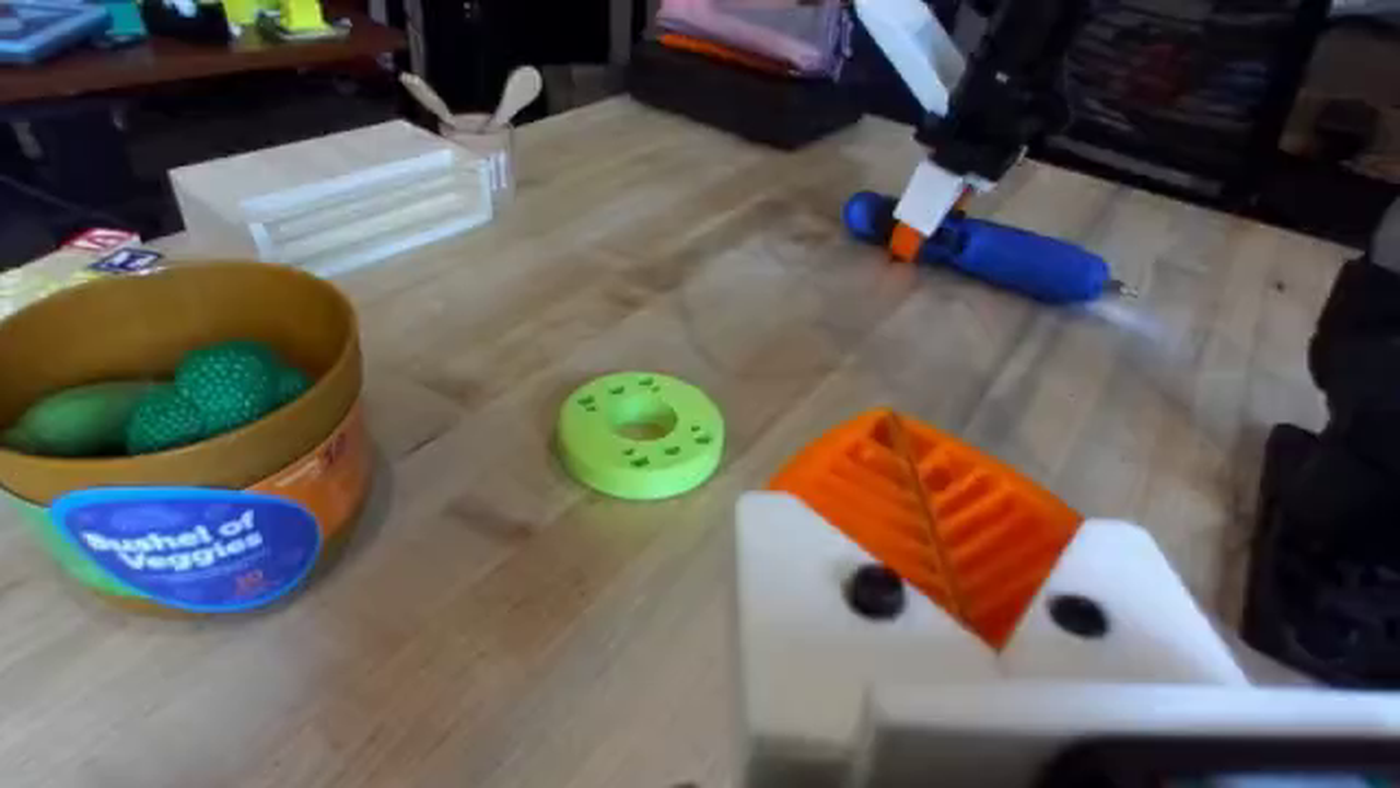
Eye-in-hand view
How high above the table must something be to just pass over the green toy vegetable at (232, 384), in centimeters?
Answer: About 10.6 centimeters.
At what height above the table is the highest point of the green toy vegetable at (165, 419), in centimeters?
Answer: About 10.0 centimeters.
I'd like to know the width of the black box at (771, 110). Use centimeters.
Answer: About 6.2 centimeters.
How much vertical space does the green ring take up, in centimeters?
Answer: About 2.1 centimeters.
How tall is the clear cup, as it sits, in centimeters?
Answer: About 5.9 centimeters.
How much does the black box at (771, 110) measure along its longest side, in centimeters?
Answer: About 26.1 centimeters.
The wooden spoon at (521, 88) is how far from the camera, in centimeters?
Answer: About 63.7 centimeters.
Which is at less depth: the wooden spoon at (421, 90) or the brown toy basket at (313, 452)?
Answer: The brown toy basket.
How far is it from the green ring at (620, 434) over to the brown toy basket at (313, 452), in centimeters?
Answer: About 16.5 centimeters.
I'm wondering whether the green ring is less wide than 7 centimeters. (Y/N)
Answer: N.
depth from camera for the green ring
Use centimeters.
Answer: About 42.8 centimeters.
